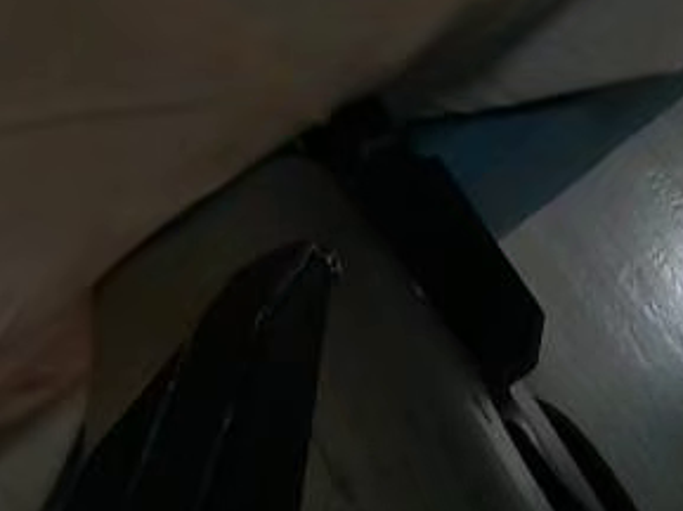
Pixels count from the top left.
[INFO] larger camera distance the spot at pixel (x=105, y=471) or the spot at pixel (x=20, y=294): the spot at pixel (x=20, y=294)
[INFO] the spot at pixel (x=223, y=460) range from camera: 81 mm
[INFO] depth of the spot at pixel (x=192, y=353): 92 mm
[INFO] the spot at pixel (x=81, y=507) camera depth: 79 mm
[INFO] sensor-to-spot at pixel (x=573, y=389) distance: 541 mm
